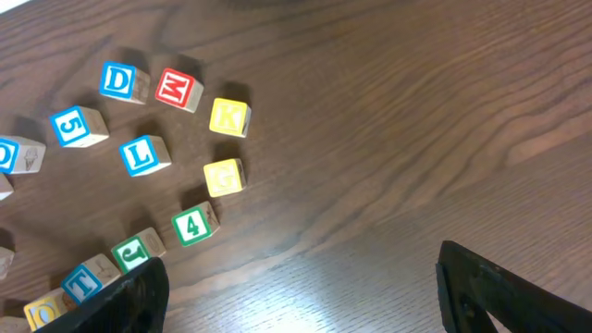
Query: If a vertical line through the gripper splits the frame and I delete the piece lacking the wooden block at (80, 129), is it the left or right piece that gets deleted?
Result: right
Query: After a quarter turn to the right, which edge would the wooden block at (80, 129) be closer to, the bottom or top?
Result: top
